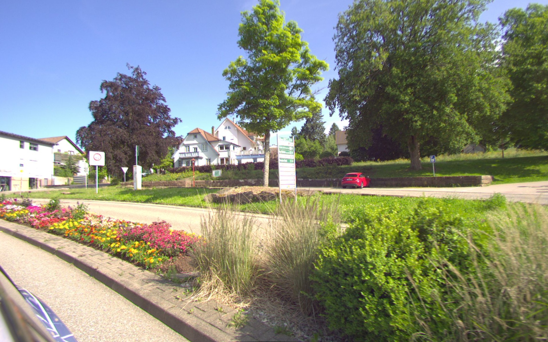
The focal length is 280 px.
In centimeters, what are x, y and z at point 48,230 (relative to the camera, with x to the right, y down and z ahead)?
(-543, 145, 698)

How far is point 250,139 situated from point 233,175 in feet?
129

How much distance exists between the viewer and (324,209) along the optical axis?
30.2ft

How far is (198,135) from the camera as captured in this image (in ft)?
185

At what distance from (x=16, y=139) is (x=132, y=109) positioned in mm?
21743

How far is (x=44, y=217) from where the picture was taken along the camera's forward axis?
28.0 feet

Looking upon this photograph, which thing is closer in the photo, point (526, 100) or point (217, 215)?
point (217, 215)

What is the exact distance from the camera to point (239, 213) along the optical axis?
10.9 meters

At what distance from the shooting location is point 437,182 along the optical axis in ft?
83.0

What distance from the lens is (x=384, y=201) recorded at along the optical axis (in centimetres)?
986

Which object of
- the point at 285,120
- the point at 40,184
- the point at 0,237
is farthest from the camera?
the point at 40,184

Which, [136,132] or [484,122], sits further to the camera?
[136,132]

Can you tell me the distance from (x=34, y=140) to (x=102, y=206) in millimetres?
45959

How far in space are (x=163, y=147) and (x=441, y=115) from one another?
35699mm

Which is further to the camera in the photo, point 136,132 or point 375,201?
point 136,132

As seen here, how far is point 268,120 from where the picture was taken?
13.8m

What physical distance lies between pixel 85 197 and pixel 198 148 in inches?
1447

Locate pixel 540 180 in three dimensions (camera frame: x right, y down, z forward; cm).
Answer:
(2281, 86, 2402)

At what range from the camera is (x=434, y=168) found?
2941cm

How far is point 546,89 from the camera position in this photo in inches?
963

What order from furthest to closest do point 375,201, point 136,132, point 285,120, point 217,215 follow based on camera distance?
point 136,132 > point 285,120 > point 217,215 > point 375,201

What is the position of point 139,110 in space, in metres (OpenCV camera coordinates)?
(-19.66, -8.70, 42.83)

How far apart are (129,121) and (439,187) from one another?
4142 cm
